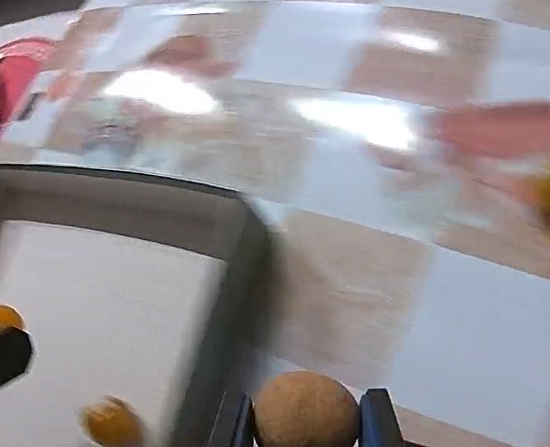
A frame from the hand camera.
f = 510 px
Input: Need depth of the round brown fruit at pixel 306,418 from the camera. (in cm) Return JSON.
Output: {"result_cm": 10.5}
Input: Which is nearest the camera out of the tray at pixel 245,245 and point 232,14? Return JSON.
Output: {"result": "tray at pixel 245,245"}
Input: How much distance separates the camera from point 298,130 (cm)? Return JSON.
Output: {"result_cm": 24.2}
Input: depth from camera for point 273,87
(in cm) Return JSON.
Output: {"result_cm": 25.9}
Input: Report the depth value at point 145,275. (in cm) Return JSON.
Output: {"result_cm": 23.9}
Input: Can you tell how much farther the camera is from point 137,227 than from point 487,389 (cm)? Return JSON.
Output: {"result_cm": 8.8}
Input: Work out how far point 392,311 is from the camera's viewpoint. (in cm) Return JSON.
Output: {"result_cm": 19.0}
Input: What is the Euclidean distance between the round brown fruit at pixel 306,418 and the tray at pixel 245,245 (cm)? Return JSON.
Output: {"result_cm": 10.4}
